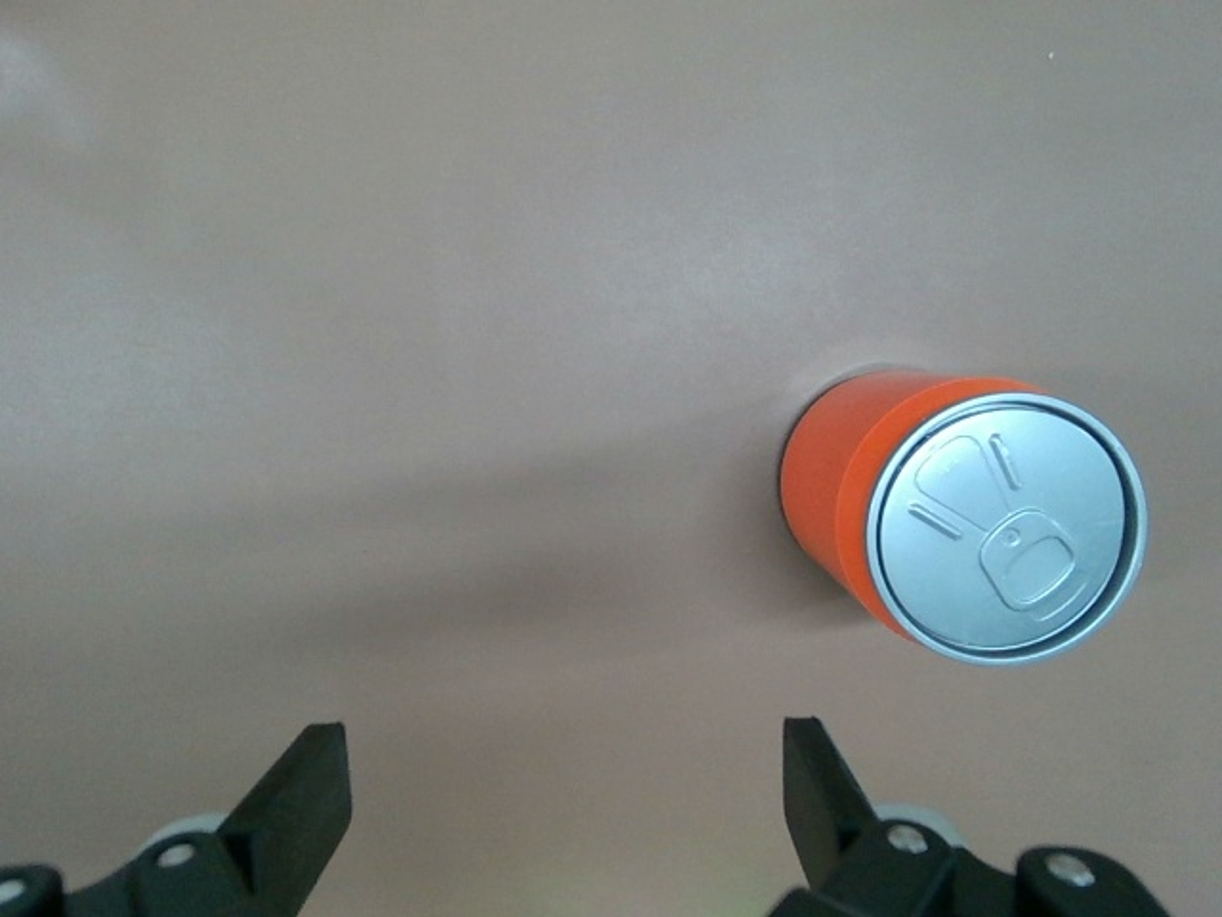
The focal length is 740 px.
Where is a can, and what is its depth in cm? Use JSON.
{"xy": [969, 505], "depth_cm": 43.3}
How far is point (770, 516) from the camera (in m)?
0.64
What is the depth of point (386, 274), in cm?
61.3
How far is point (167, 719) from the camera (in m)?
0.68
